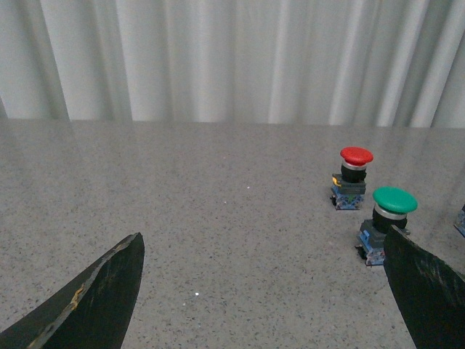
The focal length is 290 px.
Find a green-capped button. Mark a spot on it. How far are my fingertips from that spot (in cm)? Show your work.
Where the fingertips would meet: pixel (257, 239), depth ≈ 10.2 cm
Green-capped button: pixel (393, 199), depth ≈ 27.4 cm
Forward = object depth − fingertip depth = 27.4 − 10.2 = 17.2 cm
Right of the fingertips ≈ 14.4 cm
Down from the fingertips ≈ -0.2 cm
Distance = √(forward² + right² + down²) = √(17.2² + 14.4² + (-0.2)²) = 22.4 cm
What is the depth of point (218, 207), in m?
0.383
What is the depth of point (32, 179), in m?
0.442
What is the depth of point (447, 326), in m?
0.073
